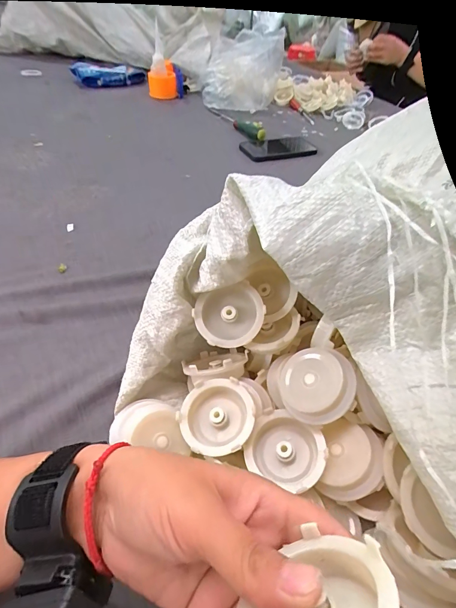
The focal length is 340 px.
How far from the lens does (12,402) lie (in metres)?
0.299

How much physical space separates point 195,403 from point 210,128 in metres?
0.853

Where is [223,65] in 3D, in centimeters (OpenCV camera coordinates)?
(-1.0, -55.0, 77.9)

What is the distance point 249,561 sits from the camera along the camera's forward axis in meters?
0.126

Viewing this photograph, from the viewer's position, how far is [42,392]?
30.8 cm

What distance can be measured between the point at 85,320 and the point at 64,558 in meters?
0.247

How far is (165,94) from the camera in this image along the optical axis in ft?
2.933

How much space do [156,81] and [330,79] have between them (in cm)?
47.3

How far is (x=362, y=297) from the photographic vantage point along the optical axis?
0.690ft

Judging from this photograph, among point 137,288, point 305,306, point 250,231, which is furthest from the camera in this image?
point 137,288

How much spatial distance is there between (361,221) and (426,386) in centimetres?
10.4

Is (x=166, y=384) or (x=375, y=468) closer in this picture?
(x=375, y=468)

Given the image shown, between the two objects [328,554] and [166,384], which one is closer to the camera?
[328,554]

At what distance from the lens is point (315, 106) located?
87.3 cm

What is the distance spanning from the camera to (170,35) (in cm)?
76.5

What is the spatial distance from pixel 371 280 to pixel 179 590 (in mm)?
187

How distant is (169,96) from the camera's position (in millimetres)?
902

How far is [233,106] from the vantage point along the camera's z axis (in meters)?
0.821

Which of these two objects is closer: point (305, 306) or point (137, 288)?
point (305, 306)

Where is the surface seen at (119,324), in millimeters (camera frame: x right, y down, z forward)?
(-120, 23, 376)

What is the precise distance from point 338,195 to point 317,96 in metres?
0.865

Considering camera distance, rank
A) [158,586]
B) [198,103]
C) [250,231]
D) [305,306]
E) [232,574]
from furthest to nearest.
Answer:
[198,103] → [305,306] → [250,231] → [158,586] → [232,574]

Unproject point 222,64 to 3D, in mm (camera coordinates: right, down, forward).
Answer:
(-12, -552, 780)
